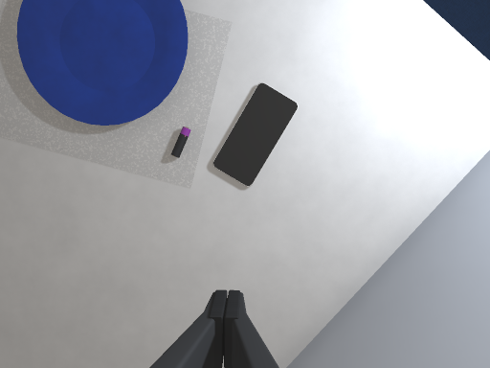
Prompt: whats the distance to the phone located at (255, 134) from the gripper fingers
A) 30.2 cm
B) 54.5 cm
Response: A)

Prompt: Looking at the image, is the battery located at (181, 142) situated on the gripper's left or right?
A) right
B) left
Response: B)

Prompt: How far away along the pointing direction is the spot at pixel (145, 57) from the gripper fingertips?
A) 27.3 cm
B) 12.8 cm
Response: A)

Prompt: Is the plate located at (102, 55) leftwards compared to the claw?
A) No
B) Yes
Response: B)

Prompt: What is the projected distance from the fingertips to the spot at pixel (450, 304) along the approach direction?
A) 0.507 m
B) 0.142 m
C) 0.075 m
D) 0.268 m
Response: B)

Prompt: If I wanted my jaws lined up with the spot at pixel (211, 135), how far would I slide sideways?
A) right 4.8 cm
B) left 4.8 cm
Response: B)

